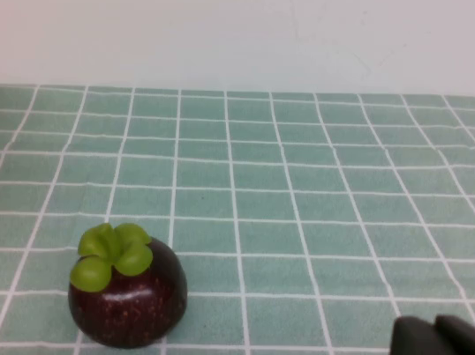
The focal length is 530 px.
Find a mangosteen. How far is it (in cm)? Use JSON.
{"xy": [119, 305], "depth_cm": 30.5}
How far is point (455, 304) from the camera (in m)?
0.373
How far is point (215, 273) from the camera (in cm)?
37.8
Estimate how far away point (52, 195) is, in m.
0.440
